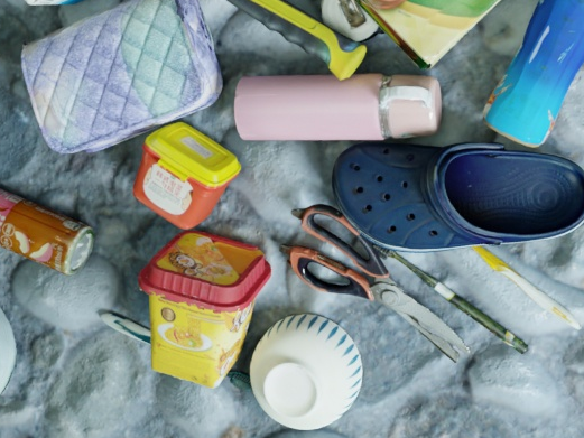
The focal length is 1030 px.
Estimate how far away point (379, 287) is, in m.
1.035
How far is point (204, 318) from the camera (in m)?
0.993
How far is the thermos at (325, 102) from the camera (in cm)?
100.2
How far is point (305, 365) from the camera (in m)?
1.016
